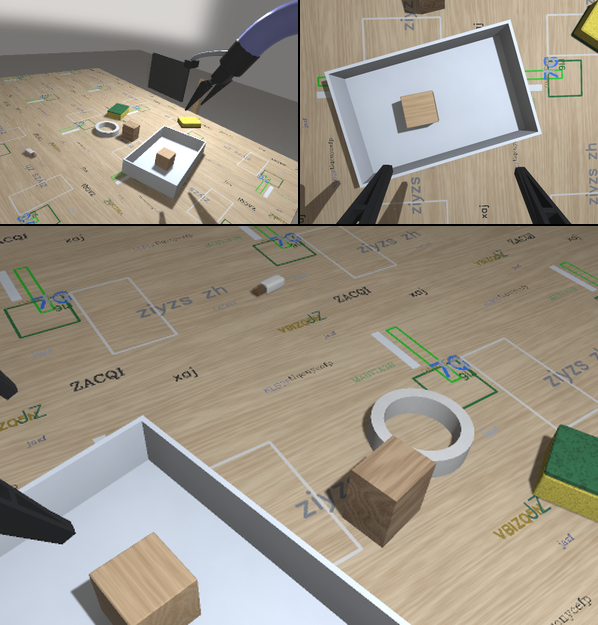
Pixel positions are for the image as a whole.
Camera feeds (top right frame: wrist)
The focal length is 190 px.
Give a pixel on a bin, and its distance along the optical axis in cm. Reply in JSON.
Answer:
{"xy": [464, 97], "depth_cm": 35.6}

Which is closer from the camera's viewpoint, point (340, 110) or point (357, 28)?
point (340, 110)

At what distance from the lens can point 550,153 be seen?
36.8 cm

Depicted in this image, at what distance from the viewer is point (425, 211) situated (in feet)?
1.189

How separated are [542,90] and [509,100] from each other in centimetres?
6.7

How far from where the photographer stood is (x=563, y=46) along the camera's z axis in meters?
0.363

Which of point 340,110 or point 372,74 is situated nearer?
point 340,110

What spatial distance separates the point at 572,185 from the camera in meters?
0.371

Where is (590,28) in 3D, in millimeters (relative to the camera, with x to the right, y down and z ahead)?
(252, -148, 335)

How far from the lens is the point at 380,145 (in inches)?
13.92

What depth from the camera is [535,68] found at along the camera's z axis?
363 millimetres

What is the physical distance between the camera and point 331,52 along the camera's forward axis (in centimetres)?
34.9

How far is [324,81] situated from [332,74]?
0.197 ft

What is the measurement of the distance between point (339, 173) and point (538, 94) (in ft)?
1.335

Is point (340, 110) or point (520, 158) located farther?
point (520, 158)

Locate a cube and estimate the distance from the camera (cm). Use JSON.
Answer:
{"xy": [420, 109], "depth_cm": 30.2}

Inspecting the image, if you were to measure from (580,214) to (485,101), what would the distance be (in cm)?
29.2

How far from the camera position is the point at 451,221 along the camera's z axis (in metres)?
0.365

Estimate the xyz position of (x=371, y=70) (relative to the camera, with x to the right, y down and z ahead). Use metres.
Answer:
(-0.141, -0.076, 0.343)
